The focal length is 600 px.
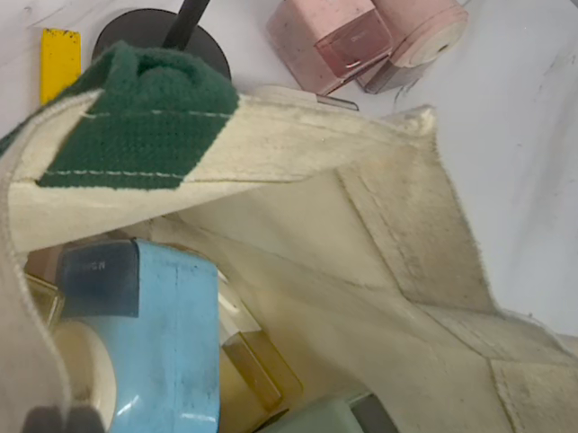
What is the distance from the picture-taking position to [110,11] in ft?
1.525

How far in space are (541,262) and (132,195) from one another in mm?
435

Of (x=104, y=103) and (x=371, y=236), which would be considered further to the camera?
(x=371, y=236)

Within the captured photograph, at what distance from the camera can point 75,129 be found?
148mm

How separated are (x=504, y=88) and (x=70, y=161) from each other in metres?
0.554

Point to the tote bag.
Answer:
(315, 176)

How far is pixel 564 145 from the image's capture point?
64.0cm

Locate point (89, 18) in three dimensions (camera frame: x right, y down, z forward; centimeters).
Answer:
(-15.2, -14.6, 45.1)

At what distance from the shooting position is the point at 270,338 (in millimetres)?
321

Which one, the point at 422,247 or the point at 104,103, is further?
the point at 422,247

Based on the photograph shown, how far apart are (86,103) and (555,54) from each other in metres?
0.646

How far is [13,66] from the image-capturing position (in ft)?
1.308

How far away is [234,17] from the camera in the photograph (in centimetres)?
52.7

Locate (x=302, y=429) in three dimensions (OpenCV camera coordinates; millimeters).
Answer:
(1, 79, 281)

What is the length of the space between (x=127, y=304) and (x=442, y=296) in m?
0.124

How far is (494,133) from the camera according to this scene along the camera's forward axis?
0.608 metres

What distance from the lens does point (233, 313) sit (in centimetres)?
32.0
